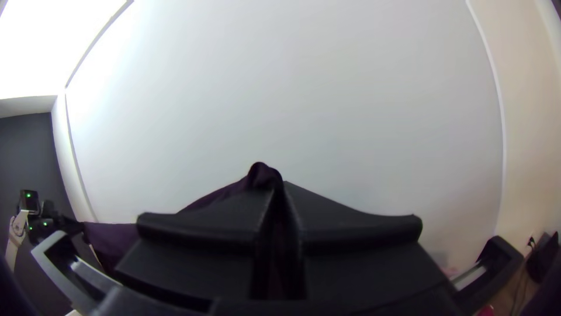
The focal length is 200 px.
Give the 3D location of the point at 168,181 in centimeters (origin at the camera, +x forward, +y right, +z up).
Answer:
(44.1, -28.4, -12.0)

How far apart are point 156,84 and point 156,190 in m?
0.284

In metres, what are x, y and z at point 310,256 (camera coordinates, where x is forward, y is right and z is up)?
(0.038, 0.007, -0.027)

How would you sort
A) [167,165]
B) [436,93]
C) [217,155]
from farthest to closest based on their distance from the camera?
1. [167,165]
2. [217,155]
3. [436,93]

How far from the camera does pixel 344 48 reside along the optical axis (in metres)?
0.321

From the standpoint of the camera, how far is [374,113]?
0.311 meters

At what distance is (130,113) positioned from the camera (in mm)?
479

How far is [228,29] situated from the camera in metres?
0.383

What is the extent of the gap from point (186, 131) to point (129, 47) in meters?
0.425

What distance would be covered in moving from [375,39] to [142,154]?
627mm

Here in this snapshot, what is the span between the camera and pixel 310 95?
34.1cm

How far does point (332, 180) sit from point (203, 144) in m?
0.270

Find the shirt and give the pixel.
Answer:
(263, 175)

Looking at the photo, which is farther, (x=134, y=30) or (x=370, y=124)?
(x=134, y=30)

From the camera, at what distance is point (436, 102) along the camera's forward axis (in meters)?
0.277

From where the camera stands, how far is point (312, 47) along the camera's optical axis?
337 mm

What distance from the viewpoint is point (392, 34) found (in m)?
0.294

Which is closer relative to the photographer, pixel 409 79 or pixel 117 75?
pixel 409 79
